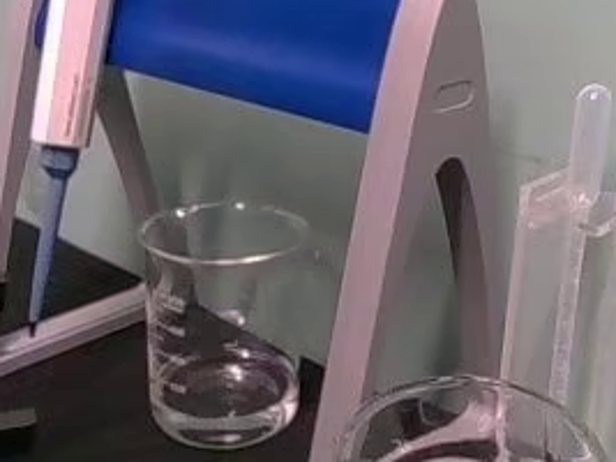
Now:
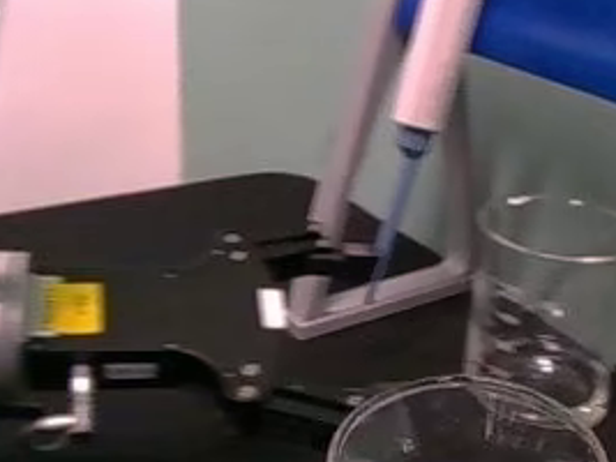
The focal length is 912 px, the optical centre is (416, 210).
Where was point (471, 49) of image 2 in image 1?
[106, 60]
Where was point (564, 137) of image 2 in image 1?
[238, 144]
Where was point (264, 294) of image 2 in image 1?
out of view
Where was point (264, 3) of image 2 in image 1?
out of view
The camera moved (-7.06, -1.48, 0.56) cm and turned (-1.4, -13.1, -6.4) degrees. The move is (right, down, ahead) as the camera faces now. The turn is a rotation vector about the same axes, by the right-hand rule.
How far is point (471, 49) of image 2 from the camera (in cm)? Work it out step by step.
Same point in image 1: (106, 60)
Lens distortion: small
Without the rotation = (106, 60) rotated by (1.4, 13.1, 6.4) degrees = (343, 24)
Shift in x = 343 - 471 = -128 px
Pixels from centre = 343 - 416 = -73 px
Depth = (focal length * move right - pixels from centre * move ahead) / shift = (912 * (-7.06) - (-73) * 0.56) / (-128) = (-6438.72 - (-40.88)) / (-128) = -6397.84 / (-128) = 50.0 cm
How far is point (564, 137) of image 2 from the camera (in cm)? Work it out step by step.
Same point in image 1: (238, 144)
Lens distortion: small
Without the rotation = (238, 144) rotated by (1.4, 13.1, 6.4) degrees = (458, 115)
Shift in x = 458 - 564 = -106 px
Pixels from centre = 458 - 416 = 42 px
Depth = (focal length * move right - pixels from centre * move ahead) / shift = (912 * (-7.06) - 42 * 0.56) / (-106) = (-6438.72 - 23.52) / (-106) = -6462.24 / (-106) = 61.0 cm
